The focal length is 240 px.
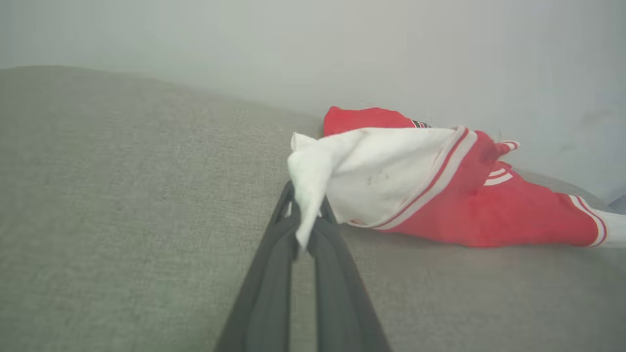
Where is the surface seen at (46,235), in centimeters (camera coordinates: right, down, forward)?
(-15.8, 4.0, 13.5)

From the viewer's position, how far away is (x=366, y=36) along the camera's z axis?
0.41m

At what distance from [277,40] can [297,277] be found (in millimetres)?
396

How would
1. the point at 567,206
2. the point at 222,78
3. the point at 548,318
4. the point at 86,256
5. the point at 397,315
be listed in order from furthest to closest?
the point at 222,78, the point at 567,206, the point at 548,318, the point at 397,315, the point at 86,256

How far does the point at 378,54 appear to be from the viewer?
1.424 feet

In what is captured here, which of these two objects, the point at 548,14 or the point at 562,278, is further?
the point at 548,14

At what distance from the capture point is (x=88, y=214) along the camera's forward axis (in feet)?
0.49

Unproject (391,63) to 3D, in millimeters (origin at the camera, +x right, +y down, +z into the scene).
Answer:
(152, -198, 447)

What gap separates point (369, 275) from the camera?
6.89 inches

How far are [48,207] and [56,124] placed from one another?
3.85 inches

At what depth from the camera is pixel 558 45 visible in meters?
0.43

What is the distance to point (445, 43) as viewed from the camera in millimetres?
425

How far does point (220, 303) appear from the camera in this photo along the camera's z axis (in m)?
0.14

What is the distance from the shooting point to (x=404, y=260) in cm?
19.3

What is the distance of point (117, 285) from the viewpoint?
128 mm

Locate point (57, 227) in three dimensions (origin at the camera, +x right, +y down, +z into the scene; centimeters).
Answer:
(-15.6, 3.6, 14.0)

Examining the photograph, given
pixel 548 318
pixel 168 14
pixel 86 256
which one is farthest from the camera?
pixel 168 14

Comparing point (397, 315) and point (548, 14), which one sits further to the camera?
point (548, 14)

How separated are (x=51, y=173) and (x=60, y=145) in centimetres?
3.3

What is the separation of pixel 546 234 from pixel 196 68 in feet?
1.87

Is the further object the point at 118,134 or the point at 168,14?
the point at 168,14

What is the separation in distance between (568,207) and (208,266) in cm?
39.0

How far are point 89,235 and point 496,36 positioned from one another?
0.62 m
